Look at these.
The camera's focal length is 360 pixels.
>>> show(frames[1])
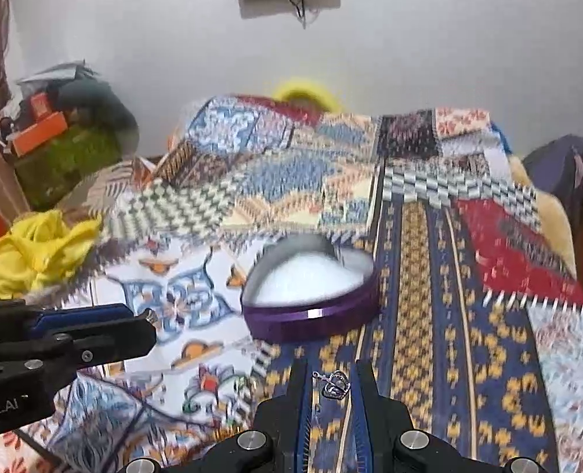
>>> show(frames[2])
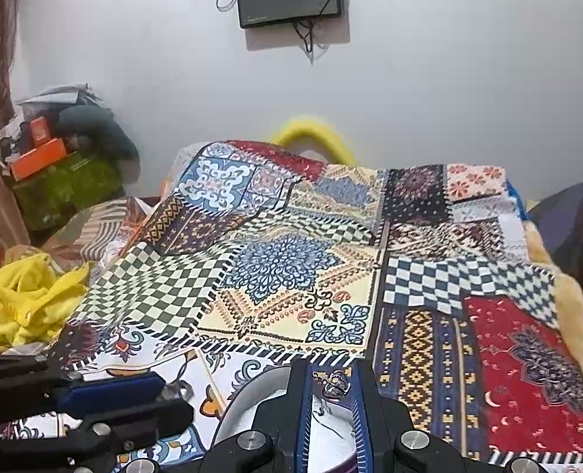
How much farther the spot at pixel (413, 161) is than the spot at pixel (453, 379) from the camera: 113.7 cm.
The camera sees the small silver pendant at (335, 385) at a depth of 24.5 cm.
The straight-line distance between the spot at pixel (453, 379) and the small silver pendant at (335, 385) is 9.1 cm.
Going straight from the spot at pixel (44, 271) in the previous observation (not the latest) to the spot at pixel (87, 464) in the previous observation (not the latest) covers 55.6 cm.
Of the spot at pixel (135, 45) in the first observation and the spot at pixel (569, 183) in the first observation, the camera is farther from the spot at pixel (135, 45) in the first observation.
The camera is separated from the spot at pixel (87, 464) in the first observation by 15.8 cm.
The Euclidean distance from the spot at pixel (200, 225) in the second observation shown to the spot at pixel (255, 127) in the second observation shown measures 98.9 cm.
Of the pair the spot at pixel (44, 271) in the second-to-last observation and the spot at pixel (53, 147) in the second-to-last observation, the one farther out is the spot at pixel (53, 147) in the second-to-last observation.
